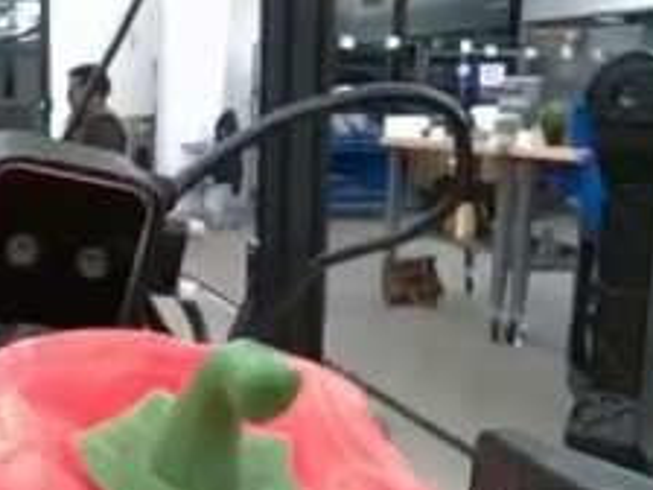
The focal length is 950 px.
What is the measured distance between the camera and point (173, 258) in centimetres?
24.8

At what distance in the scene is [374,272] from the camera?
5.79 m

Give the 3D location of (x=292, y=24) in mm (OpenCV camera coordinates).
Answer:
(-22, -127, 563)

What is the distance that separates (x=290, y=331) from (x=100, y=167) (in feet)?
1.15

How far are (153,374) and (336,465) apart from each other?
0.03 m

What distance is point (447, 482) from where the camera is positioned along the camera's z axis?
3132mm

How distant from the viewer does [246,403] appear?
0.342ft

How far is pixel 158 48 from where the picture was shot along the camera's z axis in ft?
17.97

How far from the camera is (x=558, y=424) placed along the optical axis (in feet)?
11.89

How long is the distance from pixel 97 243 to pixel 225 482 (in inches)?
5.56

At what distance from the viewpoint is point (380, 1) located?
5.93m

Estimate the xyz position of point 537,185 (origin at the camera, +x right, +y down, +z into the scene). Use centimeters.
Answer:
(90.6, -26.2, 461.7)

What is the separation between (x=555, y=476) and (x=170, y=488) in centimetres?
3.8

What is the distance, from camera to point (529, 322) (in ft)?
15.73

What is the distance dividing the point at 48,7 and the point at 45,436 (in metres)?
5.55

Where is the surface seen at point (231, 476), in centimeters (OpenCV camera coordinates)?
(-1.0, 2.5, 10.3)

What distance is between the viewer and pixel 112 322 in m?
0.24

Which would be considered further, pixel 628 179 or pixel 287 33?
pixel 628 179
